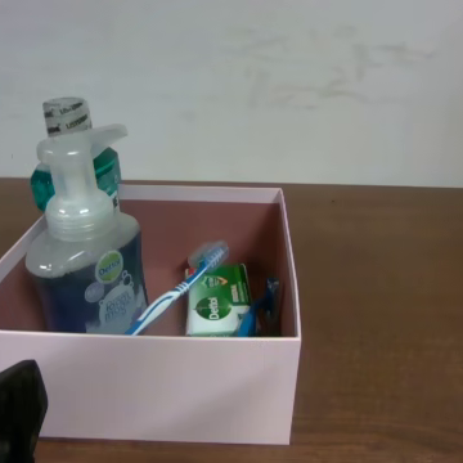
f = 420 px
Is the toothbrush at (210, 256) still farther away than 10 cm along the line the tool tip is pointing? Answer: yes
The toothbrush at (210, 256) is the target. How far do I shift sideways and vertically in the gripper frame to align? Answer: left 3.2 cm / down 10.6 cm
